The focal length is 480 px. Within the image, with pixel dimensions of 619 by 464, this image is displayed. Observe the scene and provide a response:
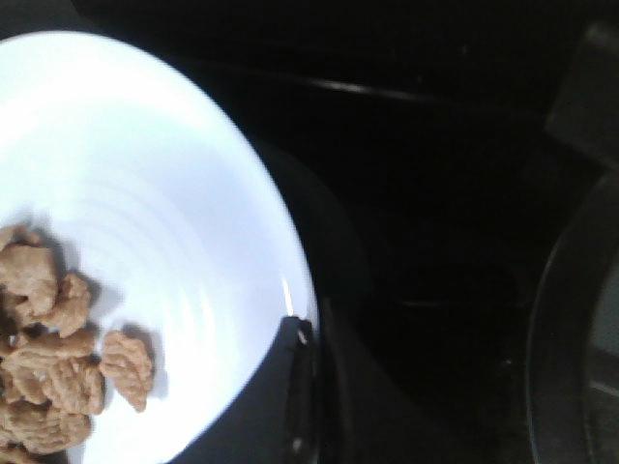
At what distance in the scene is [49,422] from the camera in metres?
0.163

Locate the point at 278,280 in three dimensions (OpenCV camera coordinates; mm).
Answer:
(-8, 16, 130)

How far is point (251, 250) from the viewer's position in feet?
0.441

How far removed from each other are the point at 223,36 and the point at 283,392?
0.143 metres

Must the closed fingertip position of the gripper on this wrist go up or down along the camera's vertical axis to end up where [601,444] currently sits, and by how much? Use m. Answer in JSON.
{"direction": "down", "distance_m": 0.022}

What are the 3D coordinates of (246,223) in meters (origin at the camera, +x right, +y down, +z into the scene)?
(-0.017, 0.001, 0.134)

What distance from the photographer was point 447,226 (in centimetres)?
14.3

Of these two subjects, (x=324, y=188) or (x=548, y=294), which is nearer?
(x=548, y=294)

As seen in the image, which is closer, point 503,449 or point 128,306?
point 503,449

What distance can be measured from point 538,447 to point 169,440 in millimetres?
106

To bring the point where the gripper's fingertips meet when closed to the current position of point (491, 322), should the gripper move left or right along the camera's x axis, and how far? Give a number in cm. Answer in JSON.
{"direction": "right", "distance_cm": 4.9}

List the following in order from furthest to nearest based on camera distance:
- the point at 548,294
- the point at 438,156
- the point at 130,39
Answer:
the point at 130,39 → the point at 438,156 → the point at 548,294

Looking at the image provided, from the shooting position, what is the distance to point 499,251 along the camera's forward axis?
13.7cm

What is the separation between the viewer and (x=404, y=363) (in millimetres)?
140

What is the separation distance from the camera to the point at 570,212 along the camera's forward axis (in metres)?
0.131

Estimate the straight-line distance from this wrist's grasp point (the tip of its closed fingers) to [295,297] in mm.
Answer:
15

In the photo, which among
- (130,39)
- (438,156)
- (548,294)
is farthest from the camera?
(130,39)

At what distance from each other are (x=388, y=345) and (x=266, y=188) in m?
0.060

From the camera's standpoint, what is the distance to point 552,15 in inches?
5.60

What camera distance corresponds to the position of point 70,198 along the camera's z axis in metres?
0.168

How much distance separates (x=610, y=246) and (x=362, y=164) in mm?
72

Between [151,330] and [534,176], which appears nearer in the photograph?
[534,176]

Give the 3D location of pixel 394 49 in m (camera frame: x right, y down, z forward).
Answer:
(0.029, -0.056, 0.157)

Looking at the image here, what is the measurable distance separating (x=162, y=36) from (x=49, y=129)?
5.7cm

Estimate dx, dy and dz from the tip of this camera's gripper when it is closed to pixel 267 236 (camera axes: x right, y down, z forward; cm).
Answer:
(-1.4, -2.8, 1.3)

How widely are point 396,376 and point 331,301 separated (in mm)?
29

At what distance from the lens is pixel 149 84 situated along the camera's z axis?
0.448ft
